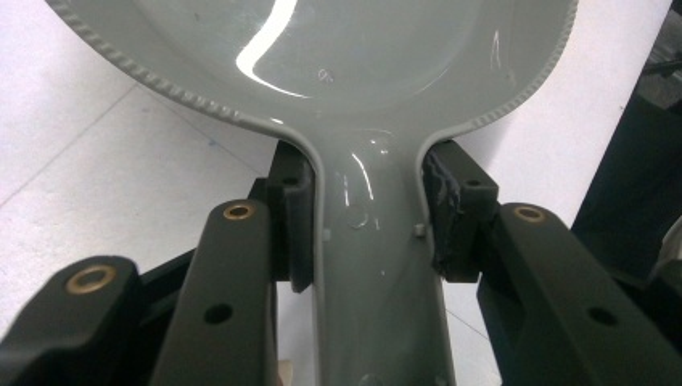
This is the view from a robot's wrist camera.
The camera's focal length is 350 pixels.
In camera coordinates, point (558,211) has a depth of 16.9 cm.
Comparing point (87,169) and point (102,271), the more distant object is point (87,169).
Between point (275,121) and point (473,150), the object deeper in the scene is point (473,150).
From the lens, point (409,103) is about 11.7 cm away.
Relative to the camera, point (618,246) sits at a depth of 27.8 cm.
